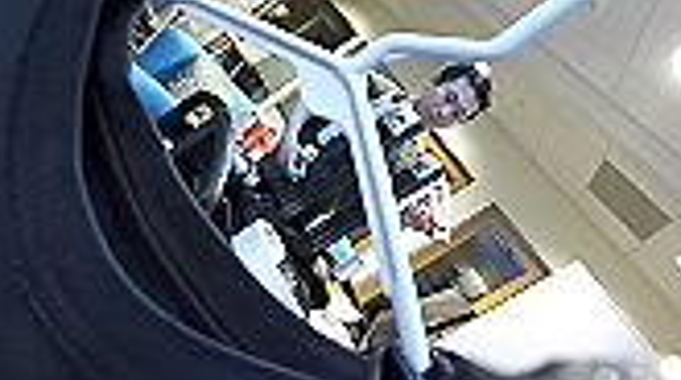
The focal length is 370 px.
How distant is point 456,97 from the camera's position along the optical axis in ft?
3.765

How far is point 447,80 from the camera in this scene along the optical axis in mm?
1160

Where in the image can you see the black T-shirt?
(68,225)

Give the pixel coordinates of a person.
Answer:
(336, 163)

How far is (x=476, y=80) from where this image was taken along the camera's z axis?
1.141m

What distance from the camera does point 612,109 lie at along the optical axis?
232.7cm
